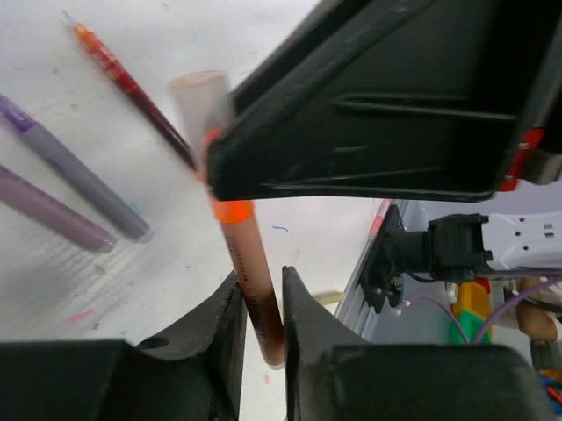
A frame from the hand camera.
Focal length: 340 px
- depth to the point at column 139, row 333: 19.7cm
- depth to the point at column 247, row 293: 11.3cm
- depth to the point at column 399, row 191: 9.7cm
- depth to the point at column 348, row 125: 8.5cm
- depth to the point at column 541, row 271: 41.9cm
